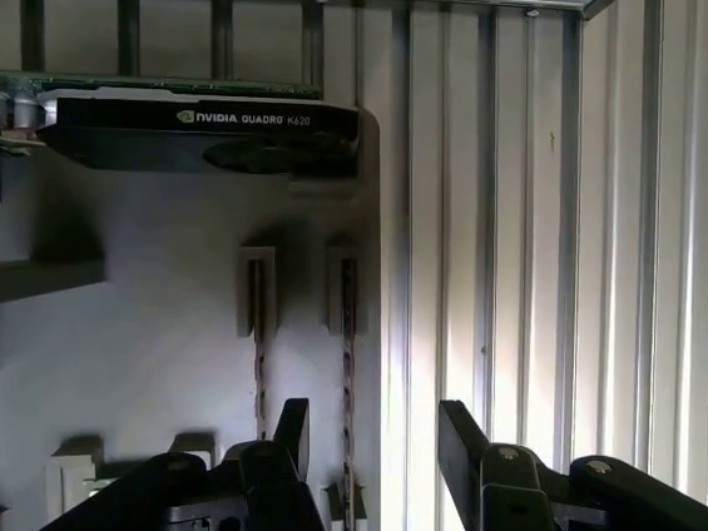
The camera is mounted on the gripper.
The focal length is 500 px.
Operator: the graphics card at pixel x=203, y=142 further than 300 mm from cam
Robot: No
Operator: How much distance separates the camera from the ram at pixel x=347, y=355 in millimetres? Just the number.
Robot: 203
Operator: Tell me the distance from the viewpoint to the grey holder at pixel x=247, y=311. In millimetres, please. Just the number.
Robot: 187
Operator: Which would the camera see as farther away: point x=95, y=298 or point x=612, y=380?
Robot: point x=612, y=380
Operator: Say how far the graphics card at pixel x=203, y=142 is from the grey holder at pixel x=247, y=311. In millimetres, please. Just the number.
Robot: 70
